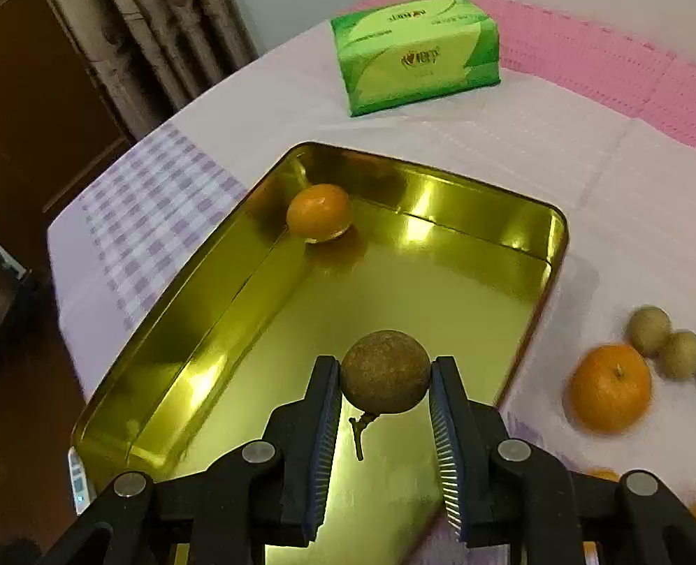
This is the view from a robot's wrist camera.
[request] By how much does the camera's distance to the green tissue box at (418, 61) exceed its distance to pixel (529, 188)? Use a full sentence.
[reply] Relative to the camera, the green tissue box at (418, 61) is deeper than pixel (529, 188) by 4.7 centimeters.
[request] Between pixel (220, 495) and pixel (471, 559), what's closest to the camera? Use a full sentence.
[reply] Measured from the camera, the closer of pixel (220, 495) and pixel (471, 559) is pixel (220, 495).
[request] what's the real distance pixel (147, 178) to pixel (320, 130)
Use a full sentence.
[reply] Pixel (147, 178) and pixel (320, 130) sit about 18.4 centimeters from each other.
